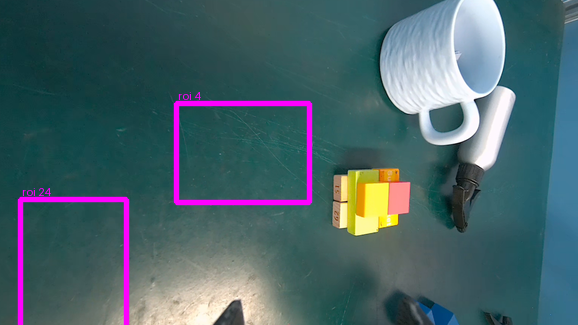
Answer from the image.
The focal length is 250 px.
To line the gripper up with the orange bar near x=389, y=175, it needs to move eight centimetres to the right.
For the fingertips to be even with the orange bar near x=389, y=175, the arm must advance seventeen centimetres.
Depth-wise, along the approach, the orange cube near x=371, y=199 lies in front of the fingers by fourteen centimetres.
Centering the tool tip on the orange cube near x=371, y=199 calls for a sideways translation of five centimetres to the right.
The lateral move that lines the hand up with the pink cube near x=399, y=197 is eight centimetres to the right.
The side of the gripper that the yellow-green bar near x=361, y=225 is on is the right.
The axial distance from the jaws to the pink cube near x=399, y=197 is fifteen centimetres.
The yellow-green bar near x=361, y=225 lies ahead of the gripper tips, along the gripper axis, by fourteen centimetres.
